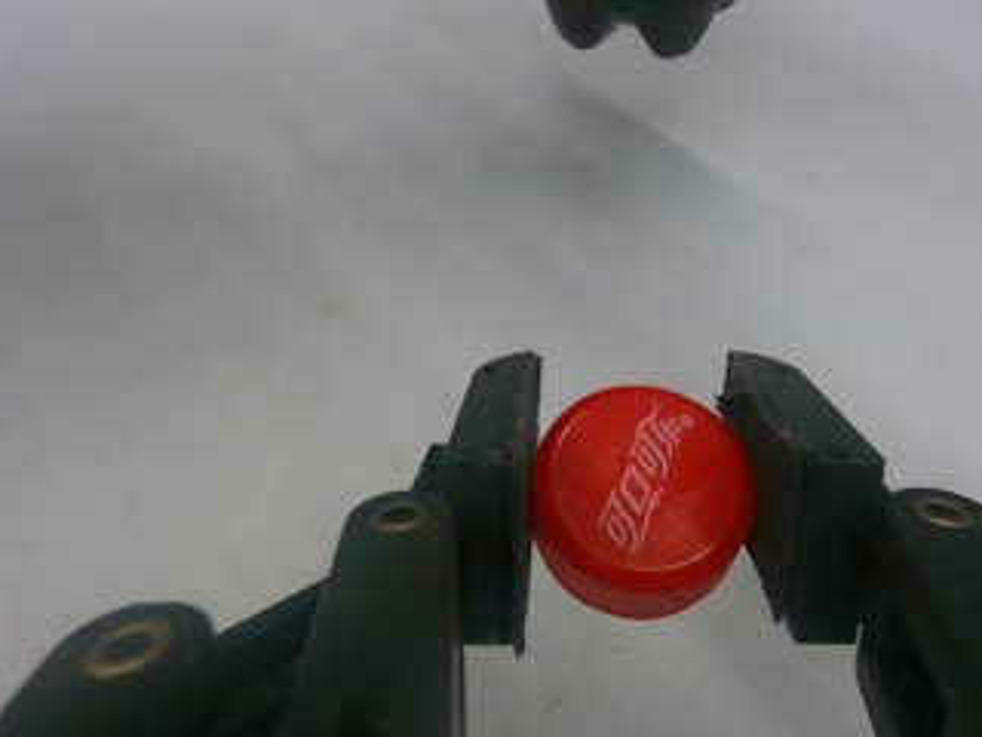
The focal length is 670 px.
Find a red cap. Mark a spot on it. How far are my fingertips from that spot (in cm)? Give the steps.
Where the fingertips would meet: pixel (625, 406), depth ~ 11.2 cm
Red cap: pixel (645, 502), depth ~ 8.5 cm
Forward = object depth - fingertip depth = 8.5 - 11.2 = -2.7 cm
Right of the fingertips ~ 0.0 cm
Down from the fingertips ~ 1.0 cm
Straight-line distance = sqrt(forward**2 + right**2 + down**2) = sqrt((-2.7)**2 + 0.0**2 + 1.0**2) = 2.9 cm
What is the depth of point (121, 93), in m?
0.269
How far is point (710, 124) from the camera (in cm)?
23.9
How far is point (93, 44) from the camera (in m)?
0.287
